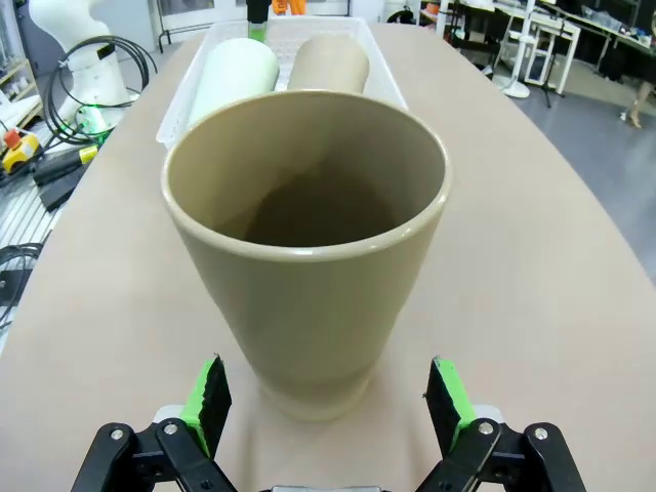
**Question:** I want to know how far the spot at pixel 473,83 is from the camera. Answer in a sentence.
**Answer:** The estimated depth of the spot at pixel 473,83 from the camera is 541 mm.

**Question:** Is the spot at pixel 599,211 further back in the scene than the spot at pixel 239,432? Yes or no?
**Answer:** Yes.

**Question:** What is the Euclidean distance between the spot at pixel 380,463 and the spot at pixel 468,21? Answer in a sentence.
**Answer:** The direct distance between the spot at pixel 380,463 and the spot at pixel 468,21 works out to 2926 mm.

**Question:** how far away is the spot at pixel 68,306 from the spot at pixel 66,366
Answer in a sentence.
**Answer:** As the crow flies, the spot at pixel 66,366 to the spot at pixel 68,306 is 55 mm.

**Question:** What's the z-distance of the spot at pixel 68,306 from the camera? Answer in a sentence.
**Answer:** The spot at pixel 68,306 has a depth from the camera of 249 mm.

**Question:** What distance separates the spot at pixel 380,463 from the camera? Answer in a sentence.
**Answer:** The spot at pixel 380,463 lies at roughly 187 mm from the camera.

